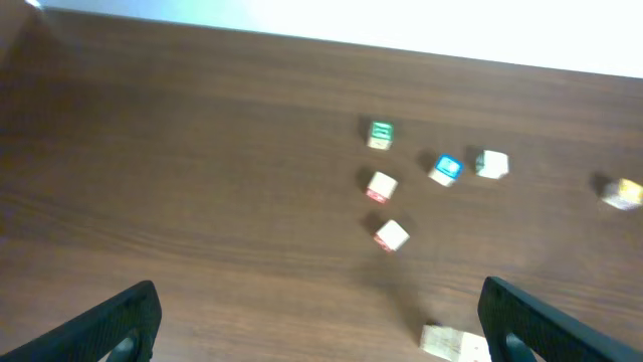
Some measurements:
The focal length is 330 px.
Relative to my fingertips, how far to the side is the block at (445,172)? Right 0.181 meters
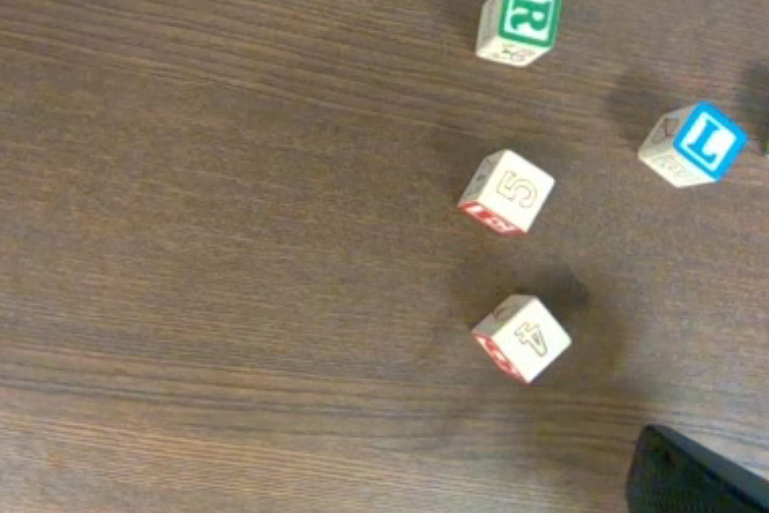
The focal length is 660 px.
Relative to my fingertips, how far to the side is the block at (523,7)? Right 0.106 meters
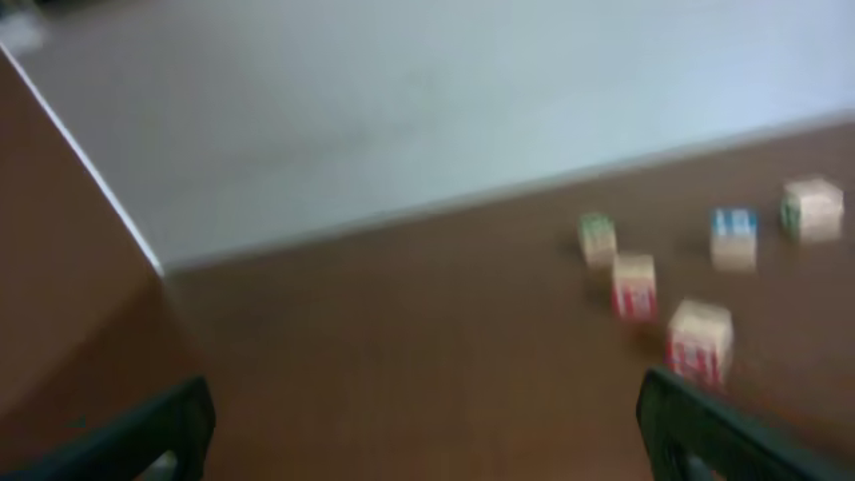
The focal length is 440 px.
Relative to my fingertips, how far to the side is the block at (633,273)? Right 0.163 meters
